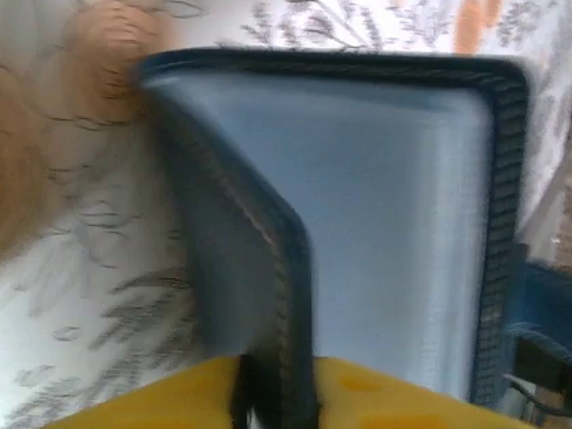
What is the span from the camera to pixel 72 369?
0.400ft

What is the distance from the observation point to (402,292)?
0.11m

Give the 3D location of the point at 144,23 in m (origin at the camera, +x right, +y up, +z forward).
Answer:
(-0.031, 0.042, 0.113)

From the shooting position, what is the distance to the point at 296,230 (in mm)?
73

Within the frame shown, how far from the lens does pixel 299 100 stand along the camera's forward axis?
0.324 feet

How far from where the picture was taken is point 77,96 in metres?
0.10

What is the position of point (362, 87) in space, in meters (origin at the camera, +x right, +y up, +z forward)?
(0.013, 0.022, 0.093)

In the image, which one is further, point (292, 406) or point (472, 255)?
point (472, 255)

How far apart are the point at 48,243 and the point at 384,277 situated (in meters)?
0.07

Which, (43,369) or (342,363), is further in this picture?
(43,369)

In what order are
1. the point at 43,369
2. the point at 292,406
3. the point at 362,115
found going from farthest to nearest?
the point at 43,369 > the point at 362,115 > the point at 292,406

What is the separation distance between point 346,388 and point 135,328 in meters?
0.07

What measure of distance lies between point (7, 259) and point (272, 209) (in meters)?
0.06

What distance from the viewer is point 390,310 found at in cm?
11.7

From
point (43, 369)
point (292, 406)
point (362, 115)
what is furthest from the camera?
point (43, 369)

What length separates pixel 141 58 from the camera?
0.377 feet

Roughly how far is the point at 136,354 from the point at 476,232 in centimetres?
8.9

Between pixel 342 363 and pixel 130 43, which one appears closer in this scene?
pixel 342 363

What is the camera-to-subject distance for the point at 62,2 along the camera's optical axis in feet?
0.32

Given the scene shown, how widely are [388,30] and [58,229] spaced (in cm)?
15.0

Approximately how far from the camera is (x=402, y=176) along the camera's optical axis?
0.320 feet

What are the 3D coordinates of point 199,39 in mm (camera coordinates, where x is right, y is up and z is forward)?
(-21, 43, 128)

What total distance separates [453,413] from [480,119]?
0.150ft
